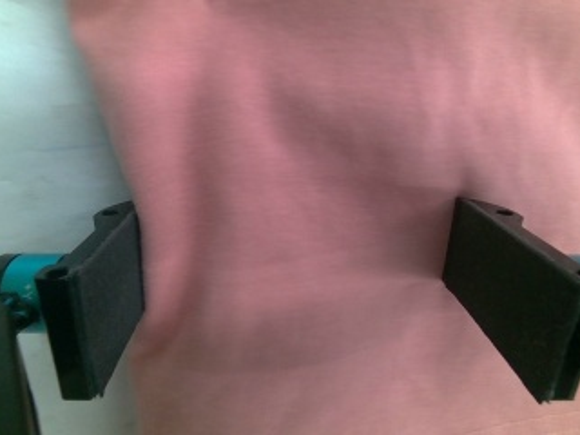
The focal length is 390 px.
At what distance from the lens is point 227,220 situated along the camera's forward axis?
0.084 meters

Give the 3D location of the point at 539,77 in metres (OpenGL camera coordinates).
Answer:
(0.058, 0.033, -0.095)

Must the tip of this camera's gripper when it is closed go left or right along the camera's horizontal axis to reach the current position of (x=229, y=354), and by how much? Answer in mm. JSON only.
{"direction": "left", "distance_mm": 18}

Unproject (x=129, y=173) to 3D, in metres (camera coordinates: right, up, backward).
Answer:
(-0.033, 0.009, -0.078)

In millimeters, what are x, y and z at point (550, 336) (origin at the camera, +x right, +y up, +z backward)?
(44, -20, -70)

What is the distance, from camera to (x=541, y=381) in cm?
7.1

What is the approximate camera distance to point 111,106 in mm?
75

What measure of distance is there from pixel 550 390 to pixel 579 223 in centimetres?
5.3

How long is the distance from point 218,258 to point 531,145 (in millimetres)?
79

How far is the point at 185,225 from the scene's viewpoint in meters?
0.083

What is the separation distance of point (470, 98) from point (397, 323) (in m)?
0.056

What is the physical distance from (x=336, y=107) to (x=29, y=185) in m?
0.070

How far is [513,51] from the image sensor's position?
0.304 feet

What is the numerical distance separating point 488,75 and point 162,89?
0.072 meters

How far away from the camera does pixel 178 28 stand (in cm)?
7.5

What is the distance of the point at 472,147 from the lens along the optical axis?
0.093 meters

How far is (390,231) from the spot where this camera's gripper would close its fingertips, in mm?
27

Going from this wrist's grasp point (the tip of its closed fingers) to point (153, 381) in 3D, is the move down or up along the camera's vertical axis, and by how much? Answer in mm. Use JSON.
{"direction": "down", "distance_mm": 32}

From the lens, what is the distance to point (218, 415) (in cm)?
9.4

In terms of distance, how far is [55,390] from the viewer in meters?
0.096

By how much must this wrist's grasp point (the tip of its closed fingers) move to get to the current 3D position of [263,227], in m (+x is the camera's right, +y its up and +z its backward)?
(-0.009, 0.004, 0.027)

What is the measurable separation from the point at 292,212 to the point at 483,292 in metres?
0.044
